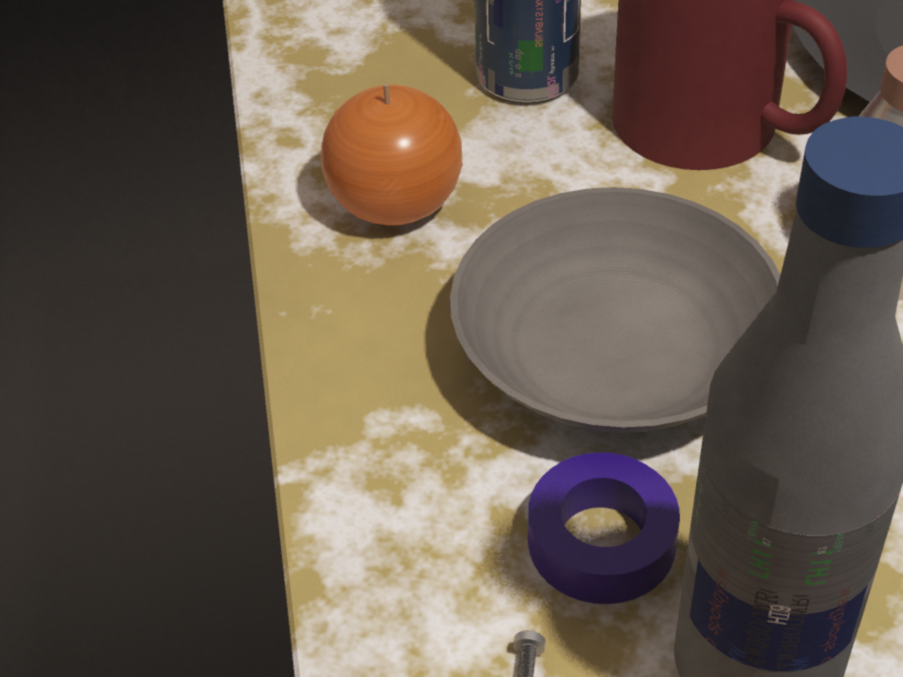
Q: I'd like the distance from the camera to the bottle at (805, 431). Give it in millimeters. Number only.
A: 400
Q: Estimate how far from the lens the spot at pixel (118, 224) is. Give it in millimeters. Number only.
A: 1827
Q: How far is the mug at (714, 78) from where the picture was taken (millimeters)? Number only.
A: 671
Q: In this picture, how far from the camera is the bowl at (609, 305) (millimeters)? Number only.
A: 645
Q: What's the spatial distance between the bowl at (609, 305) and the bottle at (805, 431) (millimeters)? Number only.
A: 249
Q: Is the spot at pixel (882, 2) at less than 1000 millimetres from the camera? Write 1 for yes and 0 for no.
A: 1
